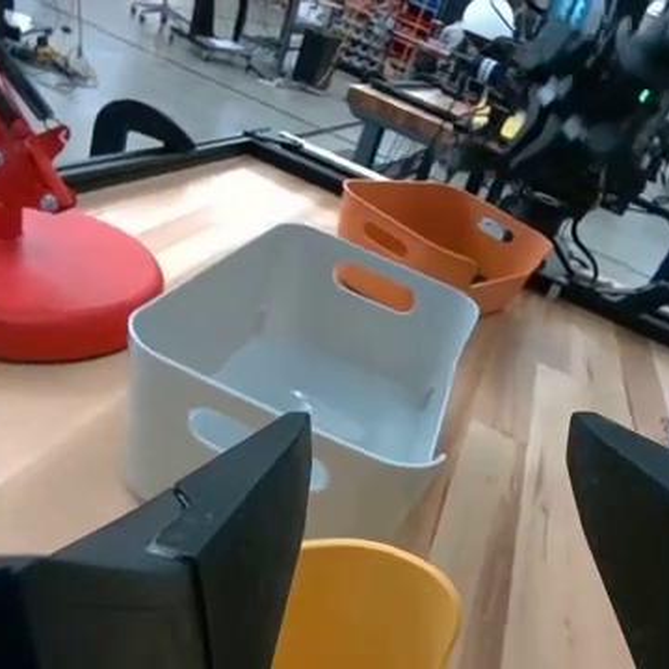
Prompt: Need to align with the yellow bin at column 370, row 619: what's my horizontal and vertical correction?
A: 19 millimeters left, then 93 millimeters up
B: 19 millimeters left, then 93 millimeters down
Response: B

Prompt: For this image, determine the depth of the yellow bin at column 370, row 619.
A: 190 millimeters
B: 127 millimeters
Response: A

